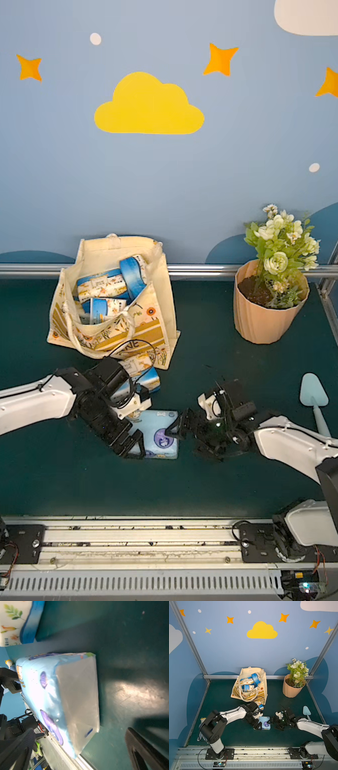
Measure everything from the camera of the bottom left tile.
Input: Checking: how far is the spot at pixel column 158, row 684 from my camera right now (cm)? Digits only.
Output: 7.7
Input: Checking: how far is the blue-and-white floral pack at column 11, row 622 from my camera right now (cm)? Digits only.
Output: 12.8
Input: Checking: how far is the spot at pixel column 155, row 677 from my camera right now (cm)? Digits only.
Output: 7.7
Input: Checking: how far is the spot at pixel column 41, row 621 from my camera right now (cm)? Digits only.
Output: 15.7
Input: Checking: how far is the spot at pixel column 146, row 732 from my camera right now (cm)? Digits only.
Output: 9.7
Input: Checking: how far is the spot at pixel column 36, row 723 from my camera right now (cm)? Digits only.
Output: 46.9
